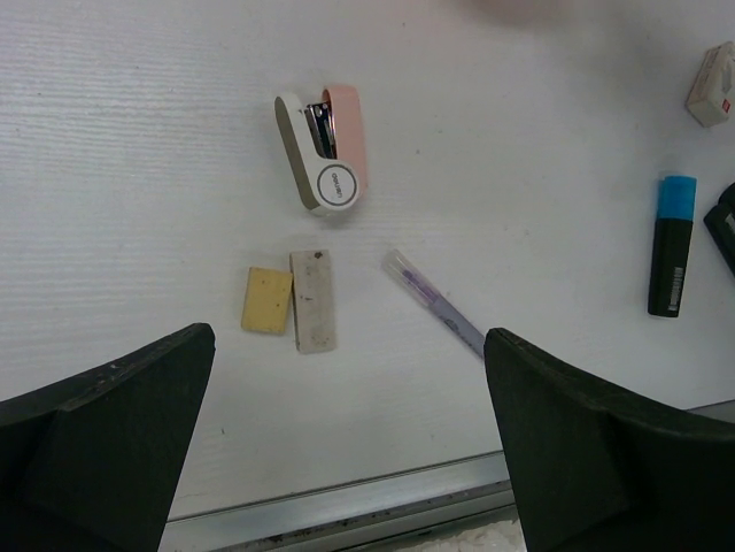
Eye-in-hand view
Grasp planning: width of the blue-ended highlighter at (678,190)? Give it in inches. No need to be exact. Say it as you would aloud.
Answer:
One inch.
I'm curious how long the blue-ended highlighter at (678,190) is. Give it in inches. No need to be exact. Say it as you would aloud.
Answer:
Four inches.
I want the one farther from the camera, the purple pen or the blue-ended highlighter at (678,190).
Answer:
The blue-ended highlighter.
